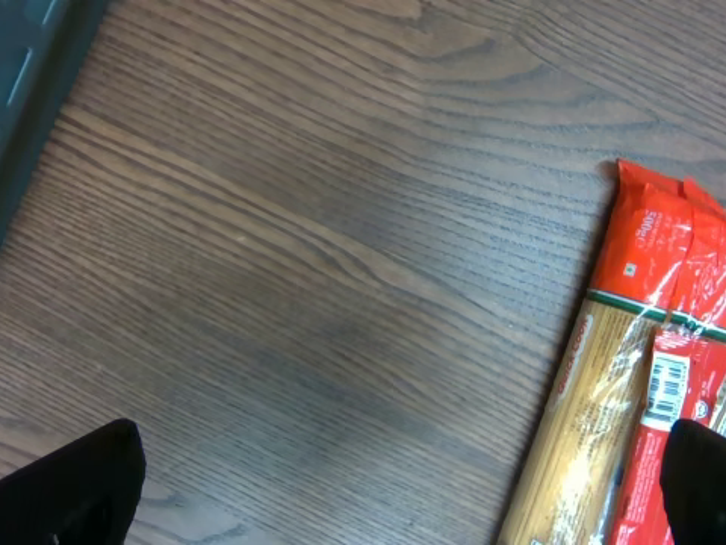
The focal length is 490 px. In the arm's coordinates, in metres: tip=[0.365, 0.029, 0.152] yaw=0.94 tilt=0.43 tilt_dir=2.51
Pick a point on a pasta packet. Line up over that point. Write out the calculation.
Pasta packet: at (690, 267)
Spot straight below the gripper: (393, 332)
Error right in the picture ~ 0.131 m
Error up in the picture ~ 0.035 m
Picture right, in the arm's axes = (cos(yaw), sin(yaw)) = (cos(0.94), sin(0.94)) = (0.590, 0.808)
Picture up, in the arm's axes = (-sin(yaw), cos(yaw)) = (-0.808, 0.590)
Move = error right * picture right + error up * picture up = 0.131 * (0.590, 0.808) + 0.035 * (-0.808, 0.590) = (0.049, 0.126) m
Target = tip + move = (0.365, 0.029) + (0.049, 0.126) = (0.414, 0.155) m
Distance to move = sqrt(0.049**2 + 0.126**2) = 0.135 m
Lined up to begin with (within 0.02 m)? 0.135 >= 0.02, so no
